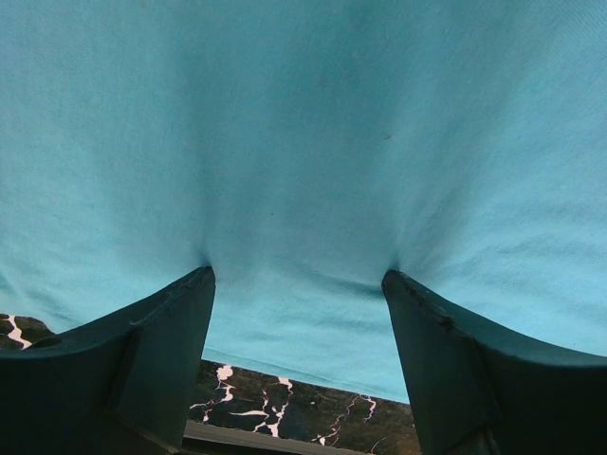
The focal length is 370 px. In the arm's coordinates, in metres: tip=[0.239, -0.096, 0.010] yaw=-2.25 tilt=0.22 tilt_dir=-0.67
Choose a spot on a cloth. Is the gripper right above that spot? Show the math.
Cloth: at (303, 143)
Going straight down, the gripper lands at: (300, 275)
Gap right in the picture ≈ 0.001 m
Gap up in the picture ≈ 0.057 m
Picture right, in the arm's axes = (cos(yaw), sin(yaw)) = (cos(-2.25), sin(-2.25)) = (-0.628, -0.778)
Picture up, in the arm's axes = (-sin(yaw), cos(yaw)) = (0.778, -0.628)
Move = gap right × picture right + gap up × picture up = 0.001 × (-0.628, -0.778) + 0.057 × (0.778, -0.628) = (0.044, -0.037) m
Goal = tip + move = (0.239, -0.096) + (0.044, -0.037) = (0.283, -0.133) m
Length of the move = √(0.044² + (-0.037)²) = 0.057 m
Lined up (within 0.02 m)? 0.057 ≥ 0.02, so no
